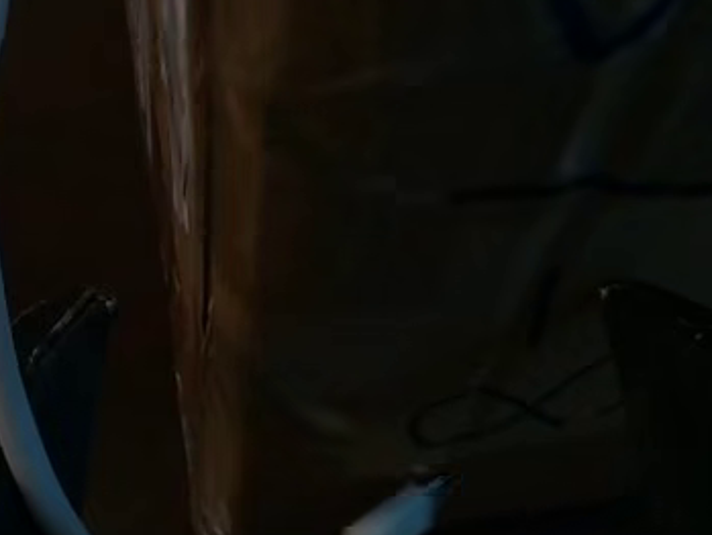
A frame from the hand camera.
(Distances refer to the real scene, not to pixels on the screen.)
Q: Compute the norm of the vector from the spot at pixel <256, 523> to the spot at pixel <500, 92>.
A: 0.091 m
Q: Give me the direct distance from the spot at pixel <566, 152> to the spot at pixel <427, 352>.
A: 0.036 m
Q: How far from the camera would you say the spot at pixel <560, 337> is?
A: 0.114 m
Q: Need depth of the spot at pixel <566, 152> from the camera.
A: 0.086 m
Q: Which is at a greater distance from the camera, the spot at pixel <500, 92> or the spot at pixel <256, 523>?
A: the spot at pixel <256, 523>
